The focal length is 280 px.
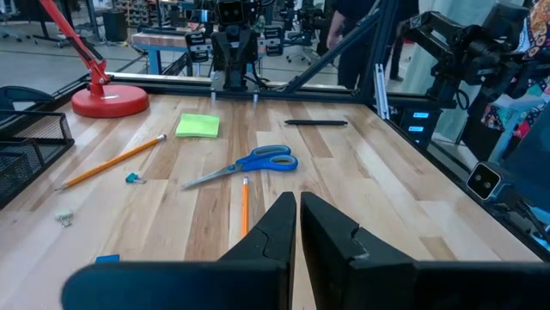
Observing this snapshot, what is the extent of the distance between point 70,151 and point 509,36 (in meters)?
0.925

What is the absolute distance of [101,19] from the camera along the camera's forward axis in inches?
219.82

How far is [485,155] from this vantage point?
7.456 ft

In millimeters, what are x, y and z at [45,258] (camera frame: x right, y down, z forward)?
(-221, 97, 263)

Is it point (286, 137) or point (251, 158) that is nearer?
point (251, 158)

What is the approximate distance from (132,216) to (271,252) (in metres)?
0.314

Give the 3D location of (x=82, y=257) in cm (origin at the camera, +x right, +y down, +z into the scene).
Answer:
(-19.0, 9.7, 26.8)

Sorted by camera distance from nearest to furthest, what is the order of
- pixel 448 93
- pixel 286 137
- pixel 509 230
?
pixel 509 230 → pixel 286 137 → pixel 448 93

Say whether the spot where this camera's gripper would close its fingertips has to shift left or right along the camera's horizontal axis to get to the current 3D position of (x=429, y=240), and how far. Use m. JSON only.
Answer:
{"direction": "right", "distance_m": 0.178}

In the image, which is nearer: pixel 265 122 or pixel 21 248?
pixel 21 248

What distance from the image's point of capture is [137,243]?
28.9 cm

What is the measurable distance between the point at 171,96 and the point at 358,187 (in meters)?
0.512

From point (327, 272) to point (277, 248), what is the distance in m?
0.018

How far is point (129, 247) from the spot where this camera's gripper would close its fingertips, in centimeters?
24.9

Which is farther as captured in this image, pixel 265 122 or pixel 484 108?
pixel 484 108

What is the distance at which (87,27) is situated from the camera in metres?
5.575

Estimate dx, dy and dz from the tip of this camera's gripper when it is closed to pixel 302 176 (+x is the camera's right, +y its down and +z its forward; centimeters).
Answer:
(3.0, 1.0, 32.3)

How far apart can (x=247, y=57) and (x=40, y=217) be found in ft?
1.381

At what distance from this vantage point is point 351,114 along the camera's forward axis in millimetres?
696

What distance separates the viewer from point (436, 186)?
0.445 m

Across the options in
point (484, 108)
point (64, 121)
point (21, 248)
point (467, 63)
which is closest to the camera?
point (21, 248)

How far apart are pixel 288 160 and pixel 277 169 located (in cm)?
3.1

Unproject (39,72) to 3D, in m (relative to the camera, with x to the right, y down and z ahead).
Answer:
(-2.949, -1.051, 3.423)

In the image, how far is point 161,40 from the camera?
1558 mm

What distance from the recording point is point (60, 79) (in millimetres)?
3282

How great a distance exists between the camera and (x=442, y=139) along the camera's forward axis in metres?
2.835

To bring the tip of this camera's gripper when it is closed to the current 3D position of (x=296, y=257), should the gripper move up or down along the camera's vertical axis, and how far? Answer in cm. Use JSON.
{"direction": "down", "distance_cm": 9.1}
